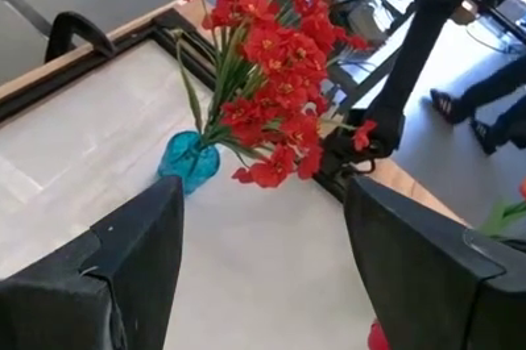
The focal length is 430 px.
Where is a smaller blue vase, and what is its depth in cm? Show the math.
Location: (190, 162)
Edges: (166, 146), (211, 177)
Size in the image = sqrt((211 - 166)**2 + (177 - 146)**2) = 55 px
Physical size ~ 6.8 cm
Depth = focal length * physical size / size in the image = 430 * 6.8 / 55 = 53.2 cm
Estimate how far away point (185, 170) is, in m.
0.531
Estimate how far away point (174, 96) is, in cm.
67.8
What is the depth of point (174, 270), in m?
0.094
